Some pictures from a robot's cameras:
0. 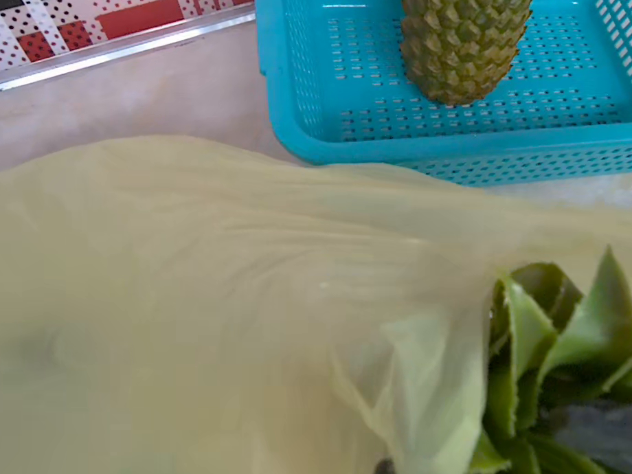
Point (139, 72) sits 41 centimeters from the camera.
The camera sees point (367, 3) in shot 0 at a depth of 43 centimeters.
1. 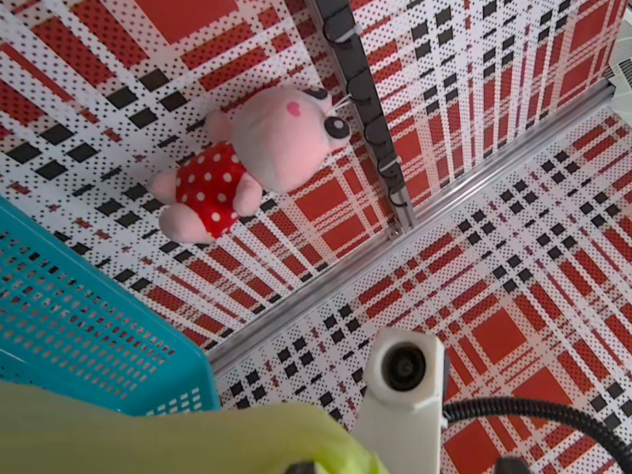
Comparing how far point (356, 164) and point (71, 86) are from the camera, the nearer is point (71, 86).
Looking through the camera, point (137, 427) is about 15 centimeters away.
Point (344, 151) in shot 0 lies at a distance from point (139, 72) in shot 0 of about 24 centimeters.
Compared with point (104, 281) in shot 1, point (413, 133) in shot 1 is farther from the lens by 14 centimeters.
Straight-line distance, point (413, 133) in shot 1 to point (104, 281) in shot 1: 44 centimeters.
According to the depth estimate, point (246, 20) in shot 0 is 44 centimeters from the camera.
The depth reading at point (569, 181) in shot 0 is 35 centimeters.
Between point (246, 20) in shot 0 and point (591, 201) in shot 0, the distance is 34 centimeters.
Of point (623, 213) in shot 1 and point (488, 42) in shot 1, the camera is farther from point (623, 213) in shot 1.
